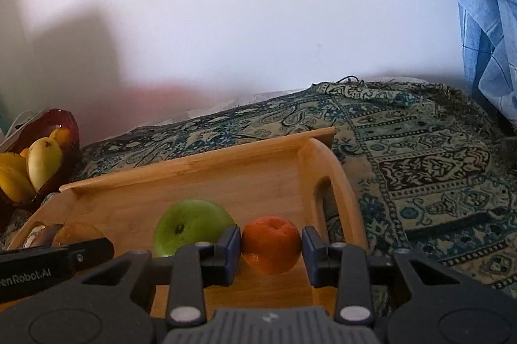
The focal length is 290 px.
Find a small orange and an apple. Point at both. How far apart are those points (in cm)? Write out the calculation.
Small orange: at (271, 240), depth ≈ 12.9 cm
Apple: at (191, 221), depth ≈ 17.0 cm
Gap in the image plane ≈ 4.9 cm
Depth gap = 17.0 - 12.9 = 4.1 cm
Total distance = sqrt(gap in the image plane^2 + depth gap^2) = sqrt(4.9^2 + 4.1^2) = 6.4 cm
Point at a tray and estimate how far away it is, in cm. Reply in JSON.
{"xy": [282, 177], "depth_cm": 27.6}
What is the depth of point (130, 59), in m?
0.538
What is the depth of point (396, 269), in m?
0.079
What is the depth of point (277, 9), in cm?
48.1
